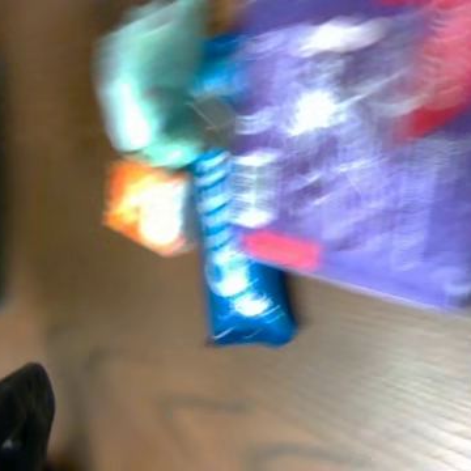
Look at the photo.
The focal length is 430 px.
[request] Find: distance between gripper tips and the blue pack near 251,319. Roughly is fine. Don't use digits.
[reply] One hundred fifty-six millimetres.
